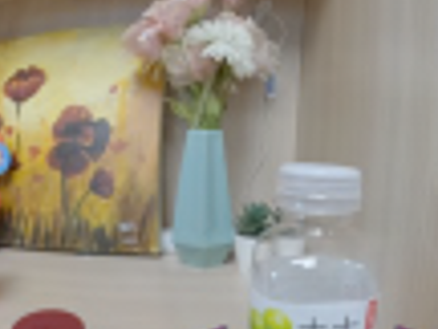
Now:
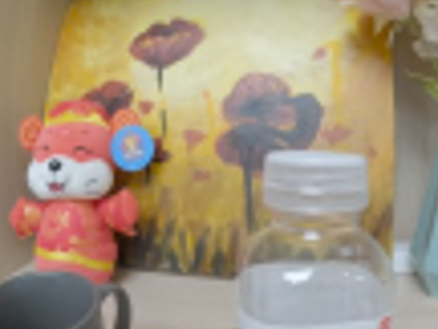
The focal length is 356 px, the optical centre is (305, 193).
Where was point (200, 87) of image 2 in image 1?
[40, 116]
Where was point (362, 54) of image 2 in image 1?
[142, 87]
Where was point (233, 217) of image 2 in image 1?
[55, 206]
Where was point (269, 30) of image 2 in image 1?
[84, 73]
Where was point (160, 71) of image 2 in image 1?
[18, 105]
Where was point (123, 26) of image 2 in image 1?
[0, 71]
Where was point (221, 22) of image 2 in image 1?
[57, 68]
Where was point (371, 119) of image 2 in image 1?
[142, 134]
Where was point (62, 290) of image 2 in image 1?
out of view
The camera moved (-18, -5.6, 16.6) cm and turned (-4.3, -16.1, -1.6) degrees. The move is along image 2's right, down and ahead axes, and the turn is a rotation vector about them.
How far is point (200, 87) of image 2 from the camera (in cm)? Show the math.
Match in image 1: (40, 116)
Lens distortion: too large to triangulate
Estimated depth ≈ 40.9 cm
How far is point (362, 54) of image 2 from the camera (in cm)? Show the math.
Match in image 1: (142, 87)
Lens distortion: too large to triangulate
Estimated depth ≈ 40.1 cm
